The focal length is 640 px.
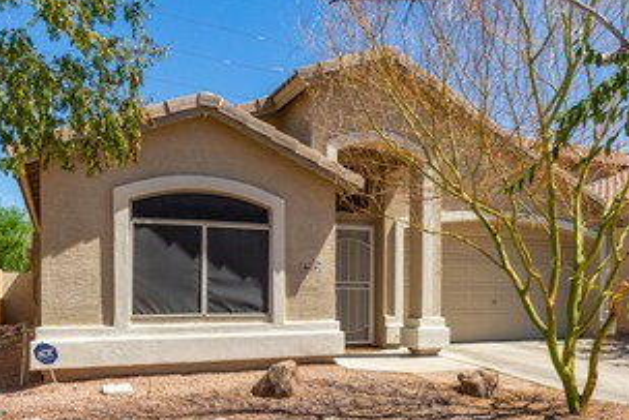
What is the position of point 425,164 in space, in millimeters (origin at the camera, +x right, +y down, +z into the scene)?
(1501, -582, 8653)

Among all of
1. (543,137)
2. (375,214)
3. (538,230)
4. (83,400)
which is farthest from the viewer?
(538,230)

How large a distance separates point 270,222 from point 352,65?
10.5 ft

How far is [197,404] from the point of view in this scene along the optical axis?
25.2 feet

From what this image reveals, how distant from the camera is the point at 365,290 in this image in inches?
518

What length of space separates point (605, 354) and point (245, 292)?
734 centimetres

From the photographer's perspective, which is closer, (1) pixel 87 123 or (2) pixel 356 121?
(1) pixel 87 123

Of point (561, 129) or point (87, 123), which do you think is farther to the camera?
point (87, 123)

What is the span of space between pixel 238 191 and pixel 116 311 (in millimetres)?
2543

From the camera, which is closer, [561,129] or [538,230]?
[561,129]

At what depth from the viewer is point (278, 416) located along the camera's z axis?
706 centimetres

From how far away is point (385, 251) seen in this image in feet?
42.7

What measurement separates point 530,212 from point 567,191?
1.24 metres

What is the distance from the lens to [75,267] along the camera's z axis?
9.41m

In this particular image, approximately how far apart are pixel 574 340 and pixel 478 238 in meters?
7.87

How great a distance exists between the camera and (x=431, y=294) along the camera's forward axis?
1219 cm

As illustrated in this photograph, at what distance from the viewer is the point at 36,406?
25.7ft

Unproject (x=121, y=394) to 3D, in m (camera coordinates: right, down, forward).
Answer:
(-2.50, 2.42, 8.39)

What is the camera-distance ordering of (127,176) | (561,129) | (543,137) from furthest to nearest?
(127,176)
(543,137)
(561,129)

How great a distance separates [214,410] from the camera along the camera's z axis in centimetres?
740

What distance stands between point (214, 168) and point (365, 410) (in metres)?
4.68

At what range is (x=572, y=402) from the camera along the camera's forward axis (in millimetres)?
6924

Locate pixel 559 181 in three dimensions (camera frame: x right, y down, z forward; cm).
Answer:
(347, -40, 891)
